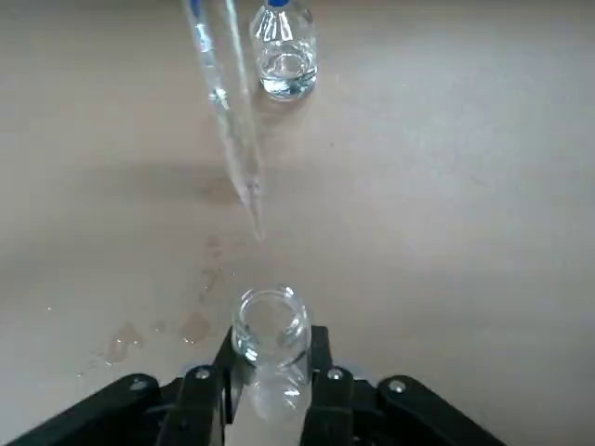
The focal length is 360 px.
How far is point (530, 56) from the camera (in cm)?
34.9
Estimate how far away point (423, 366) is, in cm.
24.7
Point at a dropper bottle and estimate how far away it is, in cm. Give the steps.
Position in the image: (284, 53)
Endpoints: (254, 53), (315, 46)
Span in the image = √((315 - 254)² + (53 - 46)²) = 61 px
Actual span ≈ 5.6 cm
Distance from the camera = focal length × actual span / span in the image = 360 × 5.6 / 61 = 33.0 cm
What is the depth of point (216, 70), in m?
0.381
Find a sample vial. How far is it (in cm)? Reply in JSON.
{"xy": [271, 326], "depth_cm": 13.5}
